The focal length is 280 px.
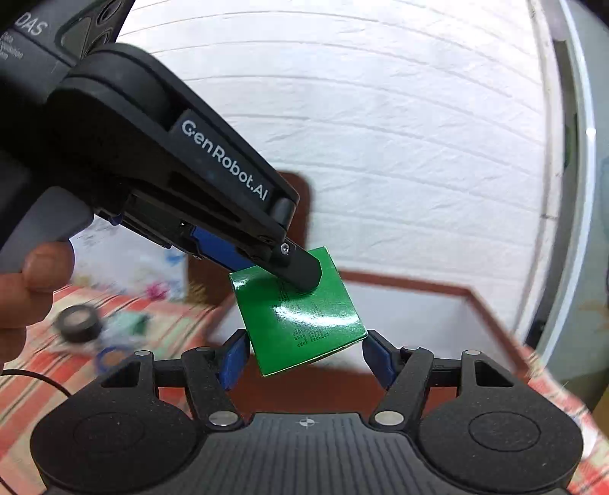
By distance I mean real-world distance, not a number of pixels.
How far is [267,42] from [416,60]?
26.1 cm

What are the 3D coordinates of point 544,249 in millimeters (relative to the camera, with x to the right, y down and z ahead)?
(475, -33, 423)

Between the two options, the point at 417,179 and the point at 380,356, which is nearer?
the point at 380,356

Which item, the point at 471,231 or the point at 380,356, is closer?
the point at 380,356

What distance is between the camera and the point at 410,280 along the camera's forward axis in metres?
0.312

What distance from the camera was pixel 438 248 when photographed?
1.524ft

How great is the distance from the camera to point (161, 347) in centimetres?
30.9

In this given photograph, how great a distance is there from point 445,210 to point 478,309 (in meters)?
0.229

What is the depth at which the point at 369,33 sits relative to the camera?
14.13 inches

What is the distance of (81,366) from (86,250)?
30.7 cm

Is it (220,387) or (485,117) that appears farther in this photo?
(485,117)

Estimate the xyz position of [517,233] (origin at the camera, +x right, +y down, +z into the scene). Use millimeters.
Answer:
(408, -63, 440)

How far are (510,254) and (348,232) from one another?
335 mm

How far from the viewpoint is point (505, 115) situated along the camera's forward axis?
38.1 centimetres

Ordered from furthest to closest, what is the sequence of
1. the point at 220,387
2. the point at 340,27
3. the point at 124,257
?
the point at 124,257 > the point at 340,27 > the point at 220,387

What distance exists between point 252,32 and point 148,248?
43.0cm

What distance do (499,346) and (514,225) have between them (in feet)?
1.144

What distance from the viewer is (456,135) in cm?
40.4

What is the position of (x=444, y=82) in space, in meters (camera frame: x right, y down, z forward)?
(0.237, -0.323, 0.376)

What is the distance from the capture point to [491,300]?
476 millimetres

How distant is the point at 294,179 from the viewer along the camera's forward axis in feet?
1.334

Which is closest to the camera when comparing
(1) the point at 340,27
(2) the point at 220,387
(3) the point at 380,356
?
(2) the point at 220,387

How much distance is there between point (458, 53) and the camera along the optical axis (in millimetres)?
355
